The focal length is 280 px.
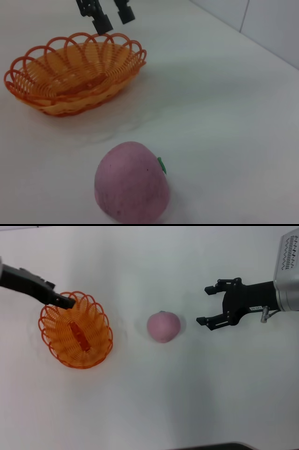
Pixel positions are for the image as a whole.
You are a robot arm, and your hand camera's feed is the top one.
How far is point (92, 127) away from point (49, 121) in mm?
49

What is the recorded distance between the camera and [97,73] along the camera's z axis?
0.365 metres

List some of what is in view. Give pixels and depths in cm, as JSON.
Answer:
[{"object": "pale wall", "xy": [271, 23], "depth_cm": 47.8}]

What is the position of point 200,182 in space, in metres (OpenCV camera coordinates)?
(0.044, 0.065, 0.264)

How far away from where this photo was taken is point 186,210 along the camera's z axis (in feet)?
0.786

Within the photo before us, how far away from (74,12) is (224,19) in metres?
0.305

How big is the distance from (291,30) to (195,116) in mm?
236

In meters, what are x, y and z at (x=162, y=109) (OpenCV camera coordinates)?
(0.012, -0.004, 0.346)

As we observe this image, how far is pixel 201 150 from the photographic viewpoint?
29.6 centimetres

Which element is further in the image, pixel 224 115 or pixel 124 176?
pixel 224 115

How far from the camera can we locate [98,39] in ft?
1.578

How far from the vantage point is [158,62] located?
438 mm

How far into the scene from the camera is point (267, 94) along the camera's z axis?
0.389m

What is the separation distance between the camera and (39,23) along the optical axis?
20.39 inches

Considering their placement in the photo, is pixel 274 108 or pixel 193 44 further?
pixel 193 44

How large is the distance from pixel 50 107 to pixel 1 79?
0.122 m

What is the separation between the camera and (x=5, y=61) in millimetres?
405

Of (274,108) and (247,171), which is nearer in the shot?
(247,171)
